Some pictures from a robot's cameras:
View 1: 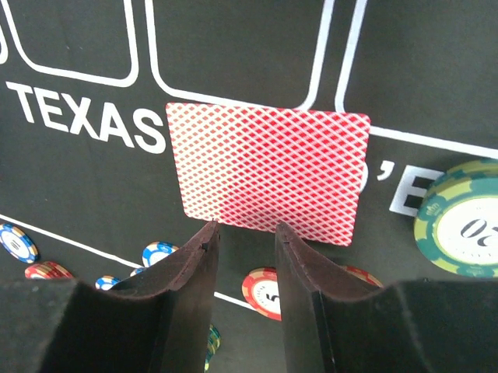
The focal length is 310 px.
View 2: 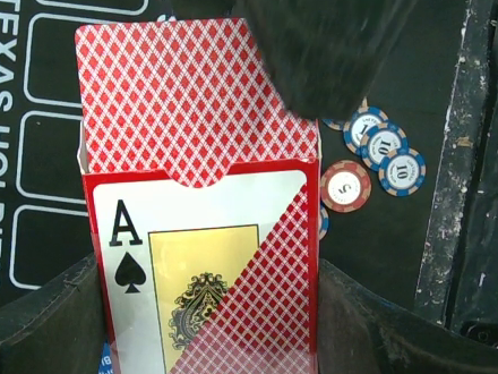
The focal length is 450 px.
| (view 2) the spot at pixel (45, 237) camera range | 14.3 in |
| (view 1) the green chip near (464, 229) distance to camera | 3.9 in |
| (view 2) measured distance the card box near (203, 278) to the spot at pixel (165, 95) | 2.0 in |
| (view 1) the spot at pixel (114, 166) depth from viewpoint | 6.7 in |
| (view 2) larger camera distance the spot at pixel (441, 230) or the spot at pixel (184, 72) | the spot at pixel (441, 230) |
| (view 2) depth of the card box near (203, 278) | 4.9 in |
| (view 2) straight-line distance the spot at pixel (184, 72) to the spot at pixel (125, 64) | 0.6 in |
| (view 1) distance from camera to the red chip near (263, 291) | 6.9 in |
